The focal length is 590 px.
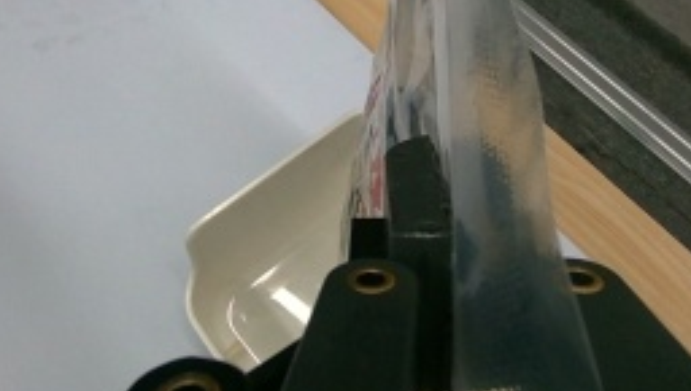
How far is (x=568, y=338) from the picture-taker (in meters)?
0.062

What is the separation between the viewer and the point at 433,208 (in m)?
0.088

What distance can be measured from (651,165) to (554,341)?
1.209 metres

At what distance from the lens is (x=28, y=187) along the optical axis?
377 millimetres

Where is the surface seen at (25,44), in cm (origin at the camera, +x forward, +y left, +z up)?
(42.0, 22.4, 10.7)

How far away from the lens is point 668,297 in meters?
0.383

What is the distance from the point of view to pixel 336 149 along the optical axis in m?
0.314

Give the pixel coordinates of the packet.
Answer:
(465, 95)

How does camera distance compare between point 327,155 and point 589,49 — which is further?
point 589,49

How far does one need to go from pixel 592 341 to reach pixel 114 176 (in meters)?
0.364

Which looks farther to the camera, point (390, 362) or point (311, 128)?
point (311, 128)

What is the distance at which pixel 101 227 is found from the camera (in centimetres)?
36.8

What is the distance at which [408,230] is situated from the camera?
0.277 feet

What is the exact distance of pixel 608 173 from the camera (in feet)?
3.657

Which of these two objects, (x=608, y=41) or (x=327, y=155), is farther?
(x=608, y=41)

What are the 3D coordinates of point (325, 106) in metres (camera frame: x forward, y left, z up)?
(0.410, 0.013, 0.063)

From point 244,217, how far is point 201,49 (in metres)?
0.180

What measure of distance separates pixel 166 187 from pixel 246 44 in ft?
0.404
